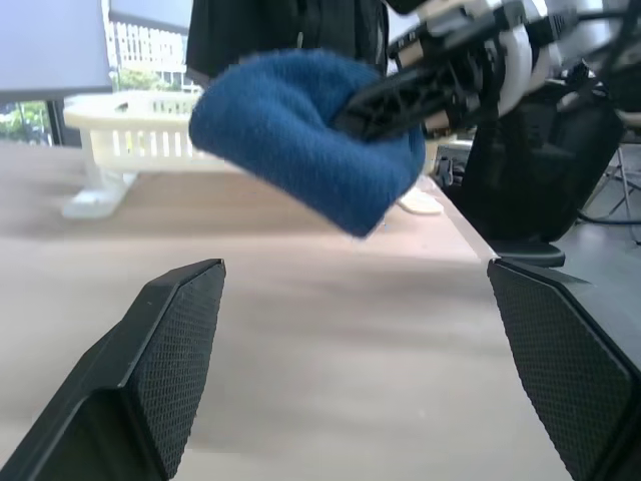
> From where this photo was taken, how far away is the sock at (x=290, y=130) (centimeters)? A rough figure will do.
It's roughly 14 cm from the lens.
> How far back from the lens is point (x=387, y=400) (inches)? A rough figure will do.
7 in from the camera.
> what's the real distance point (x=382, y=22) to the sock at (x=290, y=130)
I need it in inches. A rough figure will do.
~33 in
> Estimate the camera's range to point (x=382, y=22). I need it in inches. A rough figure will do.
Approximately 34 in.
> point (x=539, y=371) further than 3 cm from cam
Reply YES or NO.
YES.
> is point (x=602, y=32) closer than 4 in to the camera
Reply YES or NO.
NO.
